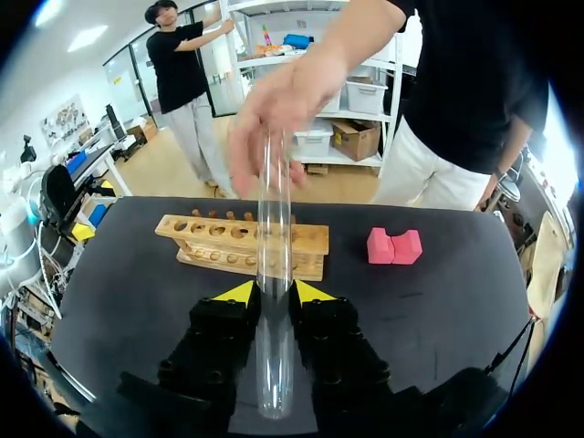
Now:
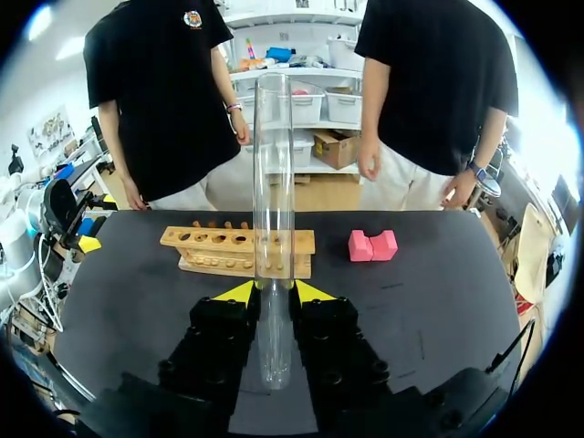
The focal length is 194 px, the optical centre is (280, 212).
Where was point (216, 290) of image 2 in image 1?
[216, 289]
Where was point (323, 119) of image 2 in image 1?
[342, 108]
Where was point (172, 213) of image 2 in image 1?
[175, 201]
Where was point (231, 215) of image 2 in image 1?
[237, 204]
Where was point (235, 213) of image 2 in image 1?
[242, 201]
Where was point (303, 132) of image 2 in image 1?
[322, 121]
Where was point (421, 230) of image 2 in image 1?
[445, 232]
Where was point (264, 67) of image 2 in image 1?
[281, 53]
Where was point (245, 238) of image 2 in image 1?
[247, 231]
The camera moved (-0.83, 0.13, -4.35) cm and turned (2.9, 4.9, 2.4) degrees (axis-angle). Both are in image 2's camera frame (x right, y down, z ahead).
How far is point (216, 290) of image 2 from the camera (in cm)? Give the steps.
In image 1: (216, 289)
Lens distortion: too large to triangulate
Estimated depth ≈ 29.3 cm
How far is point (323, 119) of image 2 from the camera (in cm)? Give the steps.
In image 1: (342, 108)
Lens distortion: too large to triangulate
Estimated depth ≈ 132.3 cm
